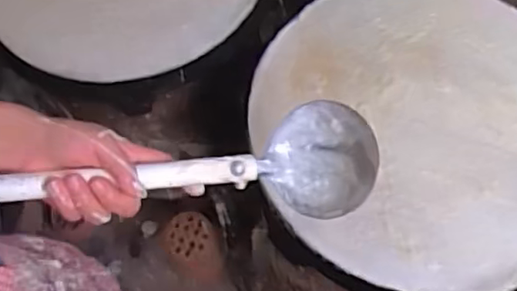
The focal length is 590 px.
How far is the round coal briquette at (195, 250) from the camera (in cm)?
123.1
